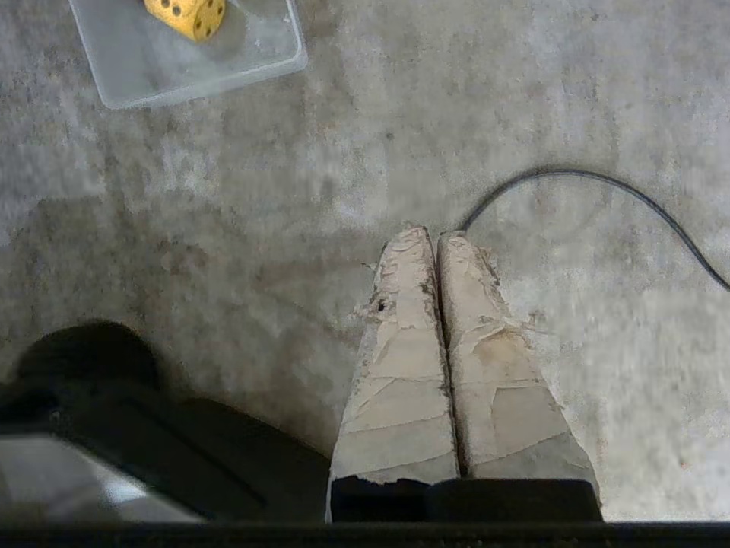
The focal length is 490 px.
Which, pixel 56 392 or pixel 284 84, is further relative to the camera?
pixel 284 84

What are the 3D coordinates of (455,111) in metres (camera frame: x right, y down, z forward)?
(0.090, -0.160, 0.479)

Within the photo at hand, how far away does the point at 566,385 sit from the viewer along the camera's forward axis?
537mm

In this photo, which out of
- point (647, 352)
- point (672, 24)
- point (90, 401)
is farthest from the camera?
point (647, 352)

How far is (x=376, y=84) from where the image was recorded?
0.480 metres

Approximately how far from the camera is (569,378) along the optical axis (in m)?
0.535

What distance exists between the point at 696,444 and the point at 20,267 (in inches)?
31.57

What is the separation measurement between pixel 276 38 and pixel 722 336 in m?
0.566

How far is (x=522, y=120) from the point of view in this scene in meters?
0.476

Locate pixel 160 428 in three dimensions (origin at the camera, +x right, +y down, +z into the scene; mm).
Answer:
(-147, 111, 358)

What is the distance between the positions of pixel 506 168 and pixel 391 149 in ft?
0.387

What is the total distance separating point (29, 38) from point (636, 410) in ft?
2.483

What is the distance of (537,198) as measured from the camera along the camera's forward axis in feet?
1.613

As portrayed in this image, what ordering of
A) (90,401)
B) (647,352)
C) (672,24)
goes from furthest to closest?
1. (647,352)
2. (672,24)
3. (90,401)

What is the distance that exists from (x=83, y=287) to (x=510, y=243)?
47.2 centimetres

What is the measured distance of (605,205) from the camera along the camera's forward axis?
48.8 cm

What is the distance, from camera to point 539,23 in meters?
0.455

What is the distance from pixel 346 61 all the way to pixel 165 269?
29.2 centimetres

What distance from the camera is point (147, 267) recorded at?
1.789 feet

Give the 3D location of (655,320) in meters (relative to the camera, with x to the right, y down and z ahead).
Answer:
(0.316, 0.051, 0.513)

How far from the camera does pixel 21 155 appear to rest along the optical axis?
530 millimetres

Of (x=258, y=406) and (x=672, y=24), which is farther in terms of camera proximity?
(x=258, y=406)
